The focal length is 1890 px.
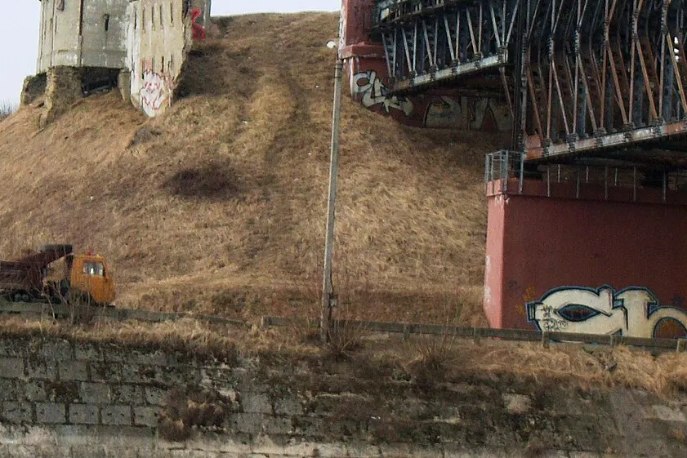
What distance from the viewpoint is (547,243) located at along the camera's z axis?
7336 centimetres

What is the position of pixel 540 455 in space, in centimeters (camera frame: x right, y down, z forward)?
(620, 711, 5977)

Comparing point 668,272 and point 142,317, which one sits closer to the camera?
point 142,317

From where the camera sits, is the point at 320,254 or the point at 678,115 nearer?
the point at 678,115

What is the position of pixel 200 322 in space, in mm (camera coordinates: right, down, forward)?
(-4684, 3073, 61894)

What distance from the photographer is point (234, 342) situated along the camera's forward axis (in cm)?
6062

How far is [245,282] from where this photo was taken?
248ft

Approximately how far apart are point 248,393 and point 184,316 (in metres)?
4.94

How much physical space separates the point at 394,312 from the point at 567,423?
50.0ft

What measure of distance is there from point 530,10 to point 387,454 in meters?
23.2

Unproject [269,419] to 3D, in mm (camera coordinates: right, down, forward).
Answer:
(-2280, 5891, 58685)

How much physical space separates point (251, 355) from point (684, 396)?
14743 millimetres

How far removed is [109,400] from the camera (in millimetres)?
57695

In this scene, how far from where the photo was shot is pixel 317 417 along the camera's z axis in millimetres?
59140

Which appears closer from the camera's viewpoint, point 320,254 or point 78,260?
point 78,260

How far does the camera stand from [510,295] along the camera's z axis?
72671 mm

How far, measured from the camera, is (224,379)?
59.3 metres

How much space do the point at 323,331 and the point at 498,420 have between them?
658 cm

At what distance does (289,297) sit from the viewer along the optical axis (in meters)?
73.8

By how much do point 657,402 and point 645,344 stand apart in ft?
13.9

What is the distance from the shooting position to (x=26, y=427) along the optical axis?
2216 inches
